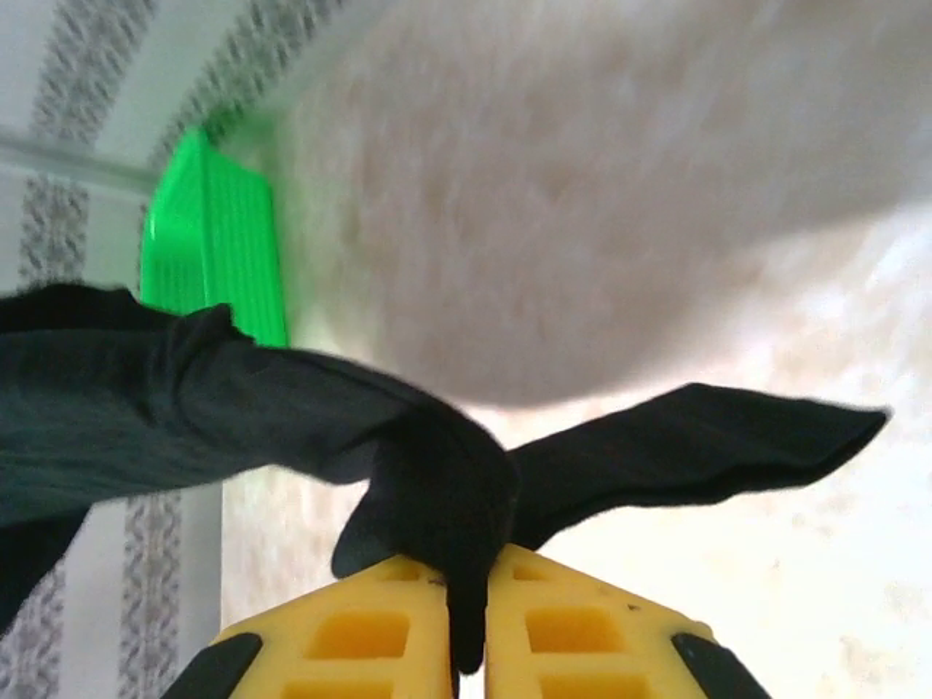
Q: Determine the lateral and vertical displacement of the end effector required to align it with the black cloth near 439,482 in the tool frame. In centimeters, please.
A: Shift 0.5cm to the left and 1.7cm up.
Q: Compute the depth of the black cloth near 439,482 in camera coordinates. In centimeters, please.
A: It's 8.8cm away.
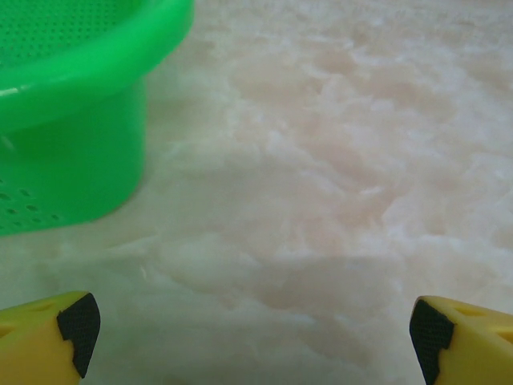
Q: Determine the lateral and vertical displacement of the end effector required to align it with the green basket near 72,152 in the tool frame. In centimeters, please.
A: Shift 6.0cm to the left and 3.9cm up.
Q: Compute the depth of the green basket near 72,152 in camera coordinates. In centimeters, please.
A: It's 10.3cm away.
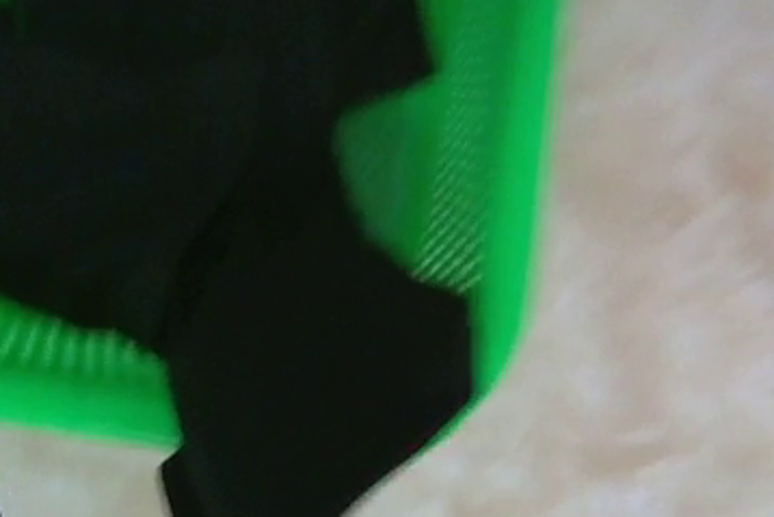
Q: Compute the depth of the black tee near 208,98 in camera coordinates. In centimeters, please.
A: It's 31.7cm away.
